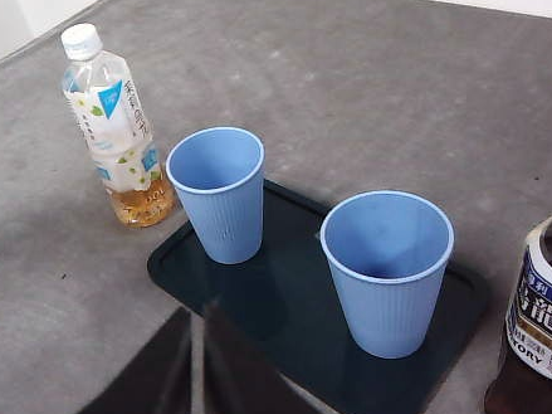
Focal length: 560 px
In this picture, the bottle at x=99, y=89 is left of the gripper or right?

Left

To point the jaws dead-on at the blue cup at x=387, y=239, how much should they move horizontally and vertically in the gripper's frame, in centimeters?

Right 14.4 centimeters / down 11.7 centimeters

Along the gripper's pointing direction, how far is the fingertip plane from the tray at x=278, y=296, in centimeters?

31.2 centimeters

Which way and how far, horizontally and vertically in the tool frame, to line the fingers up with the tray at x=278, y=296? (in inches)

Right 2.8 inches / down 7.4 inches

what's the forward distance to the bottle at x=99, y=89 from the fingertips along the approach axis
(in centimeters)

36.6 centimeters

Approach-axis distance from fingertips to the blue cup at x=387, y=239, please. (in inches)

10.9 inches

